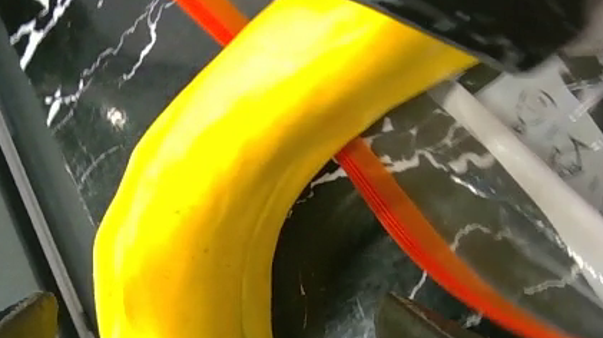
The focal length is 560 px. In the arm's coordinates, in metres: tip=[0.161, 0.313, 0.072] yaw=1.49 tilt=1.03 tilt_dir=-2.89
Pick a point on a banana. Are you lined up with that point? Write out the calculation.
Banana: at (215, 244)
Spot straight below the gripper: (222, 305)
Gap right in the image ≈ 0.002 m
Gap up in the image ≈ 0.016 m
Image right, in the arm's axes = (cos(yaw), sin(yaw)) = (cos(1.49), sin(1.49)) = (0.081, 0.997)
Image up, in the arm's axes = (-sin(yaw), cos(yaw)) = (-0.997, 0.081)
Move = gap right * image right + gap up * image up = 0.002 * (0.081, 0.997) + 0.016 * (-0.997, 0.081) = (-0.016, 0.003) m
New position = tip + move = (0.161, 0.313) + (-0.016, 0.003) = (0.145, 0.316) m
Length of the move = sqrt((-0.016)^2 + 0.003^2) = 0.016 m
Lined up (within 0.02 m)? 0.016 < 0.02, so yes
